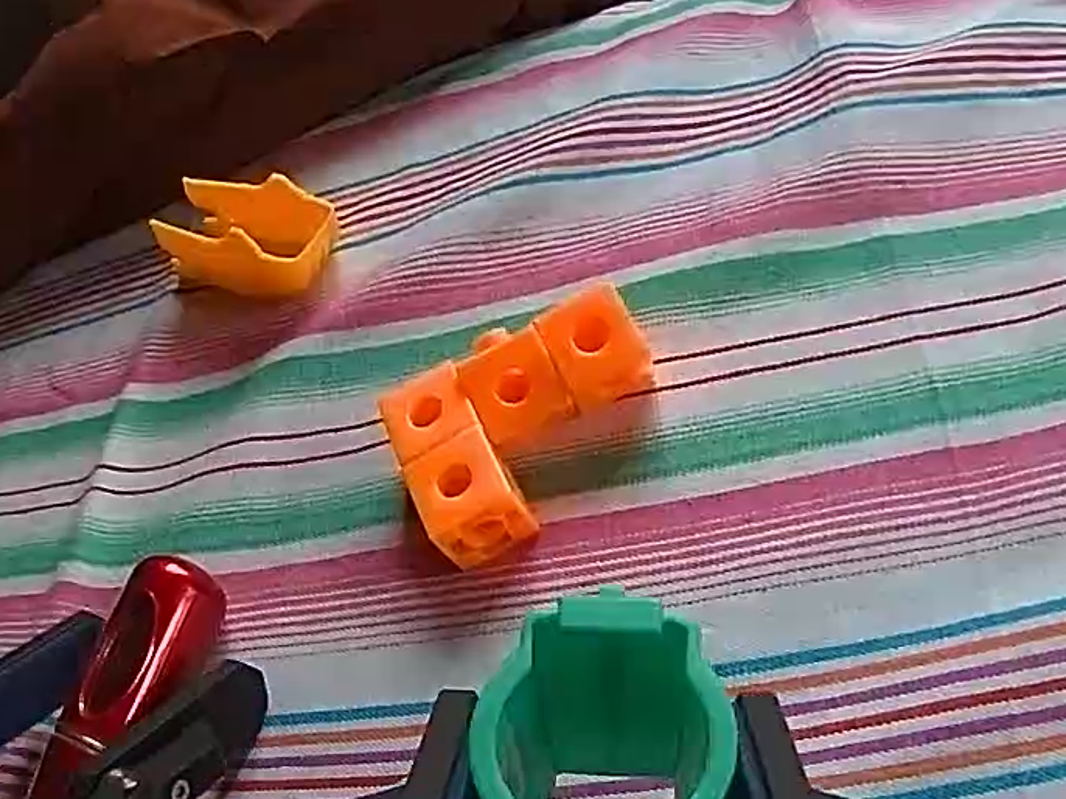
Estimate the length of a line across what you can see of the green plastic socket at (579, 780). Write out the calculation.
Real span ~ 2.8 cm
Edge pixels: (473, 780), (732, 780)
Span in pixels = 732 - 473 = 259 px
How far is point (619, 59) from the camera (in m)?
0.293
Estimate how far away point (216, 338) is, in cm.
27.6
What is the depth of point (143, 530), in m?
0.239
